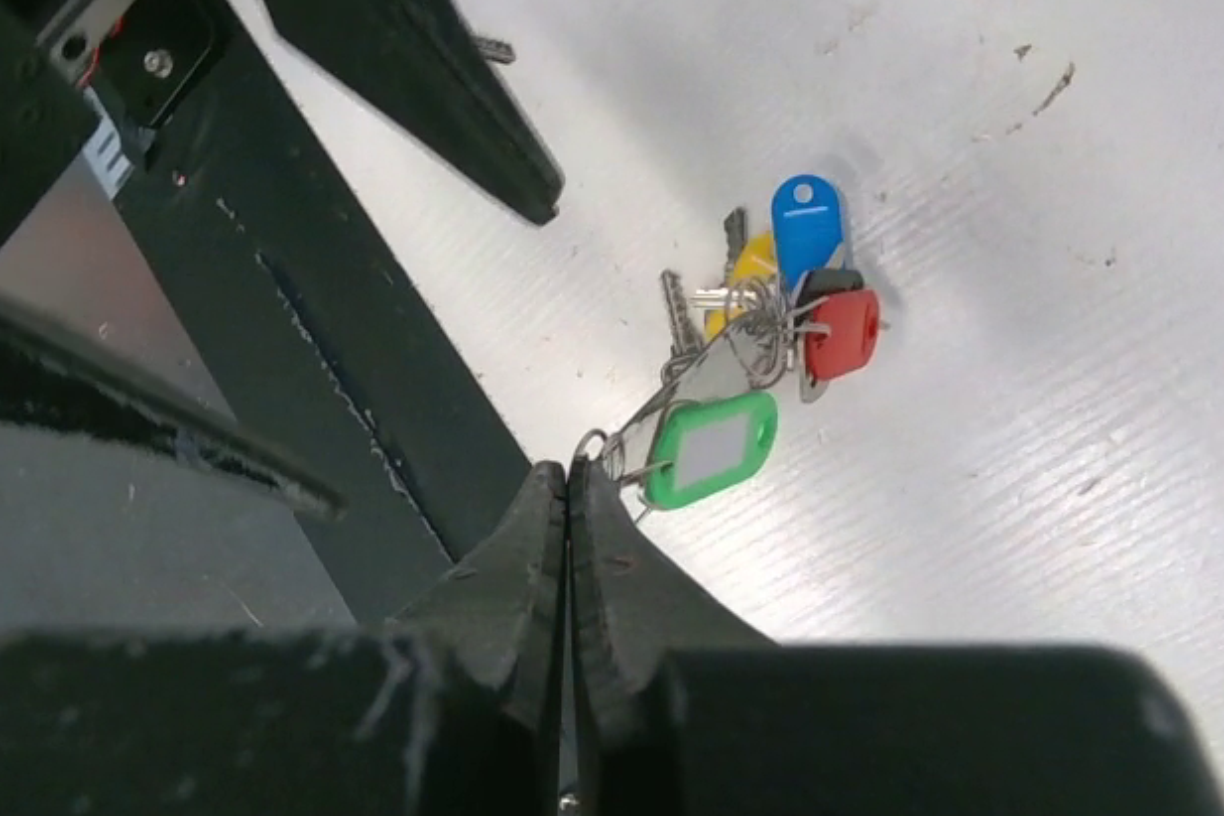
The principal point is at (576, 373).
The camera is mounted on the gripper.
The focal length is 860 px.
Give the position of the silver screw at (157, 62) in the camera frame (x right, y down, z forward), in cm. (-20.6, -15.2, 41.7)
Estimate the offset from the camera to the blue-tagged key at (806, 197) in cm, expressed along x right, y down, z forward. (7.8, -5.9, 29.1)
